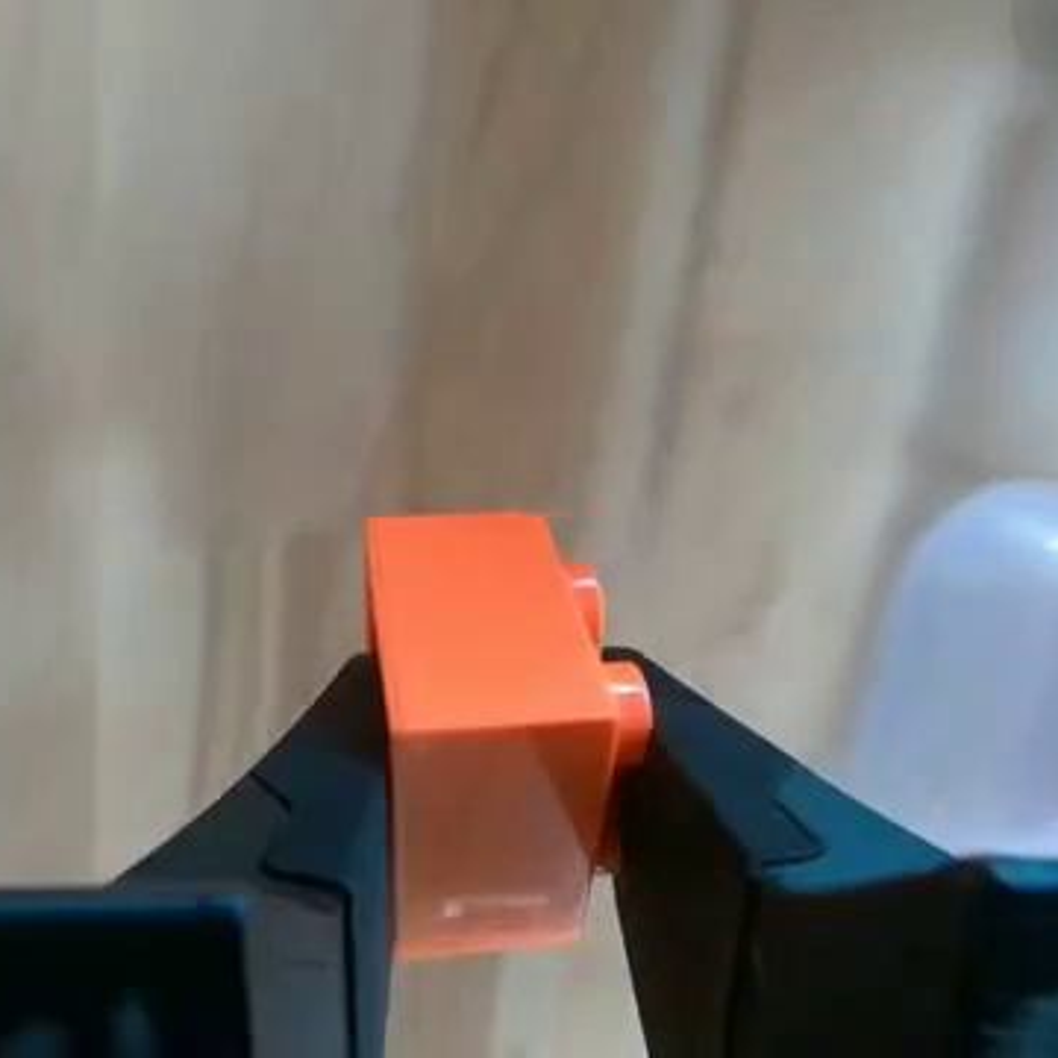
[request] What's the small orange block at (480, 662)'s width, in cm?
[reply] 2.3 cm
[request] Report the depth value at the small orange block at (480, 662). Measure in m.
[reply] 0.087 m
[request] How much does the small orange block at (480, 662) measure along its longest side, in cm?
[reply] 4.5 cm
